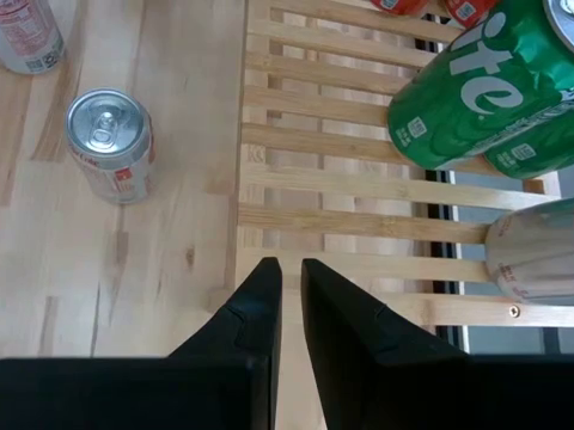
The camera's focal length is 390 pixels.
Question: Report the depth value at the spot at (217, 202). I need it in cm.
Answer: 40.3 cm

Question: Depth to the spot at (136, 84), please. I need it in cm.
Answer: 40.4 cm

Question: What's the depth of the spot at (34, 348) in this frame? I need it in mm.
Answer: 328 mm

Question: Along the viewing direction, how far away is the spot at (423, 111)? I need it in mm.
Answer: 235 mm

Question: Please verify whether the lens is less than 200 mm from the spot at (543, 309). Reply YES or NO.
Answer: NO

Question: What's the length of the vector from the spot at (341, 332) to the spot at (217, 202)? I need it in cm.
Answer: 34.3 cm

